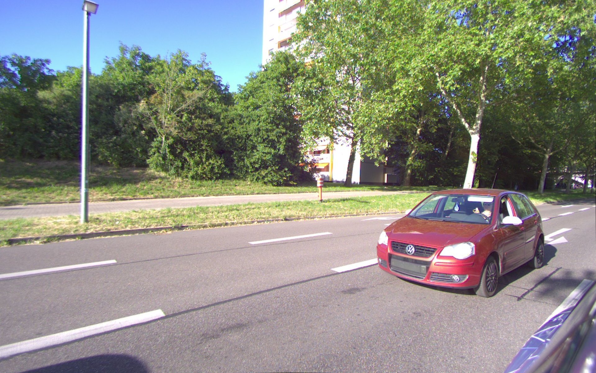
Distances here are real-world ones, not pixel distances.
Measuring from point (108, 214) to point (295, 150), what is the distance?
16044 millimetres

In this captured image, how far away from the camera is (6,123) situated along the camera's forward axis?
16.1 m

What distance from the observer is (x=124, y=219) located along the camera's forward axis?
31.1 feet

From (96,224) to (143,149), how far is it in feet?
38.5

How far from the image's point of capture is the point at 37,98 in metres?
20.2

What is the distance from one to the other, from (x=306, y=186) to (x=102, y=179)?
13.4 meters

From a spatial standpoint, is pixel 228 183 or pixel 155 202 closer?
pixel 155 202

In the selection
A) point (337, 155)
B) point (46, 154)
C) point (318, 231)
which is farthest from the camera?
point (337, 155)

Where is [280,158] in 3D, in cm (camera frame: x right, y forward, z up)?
(-102, 2341, 178)

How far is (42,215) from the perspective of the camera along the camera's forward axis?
10.2m

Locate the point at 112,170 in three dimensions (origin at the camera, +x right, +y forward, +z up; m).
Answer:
(-10.55, 17.88, 0.67)

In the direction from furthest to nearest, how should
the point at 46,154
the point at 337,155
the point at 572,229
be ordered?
the point at 337,155, the point at 46,154, the point at 572,229

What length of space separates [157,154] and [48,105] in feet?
22.3

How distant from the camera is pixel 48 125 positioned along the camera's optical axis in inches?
708

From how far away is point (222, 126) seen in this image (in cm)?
2207

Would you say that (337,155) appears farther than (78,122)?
Yes

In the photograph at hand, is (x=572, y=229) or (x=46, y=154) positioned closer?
(x=572, y=229)

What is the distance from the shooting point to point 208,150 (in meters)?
20.4

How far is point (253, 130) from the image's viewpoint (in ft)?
72.4

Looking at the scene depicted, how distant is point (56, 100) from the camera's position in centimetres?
2041

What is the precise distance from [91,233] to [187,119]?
1162cm

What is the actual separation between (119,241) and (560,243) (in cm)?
1141

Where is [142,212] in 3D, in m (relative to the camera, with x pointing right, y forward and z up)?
(-5.41, 11.01, -1.00)
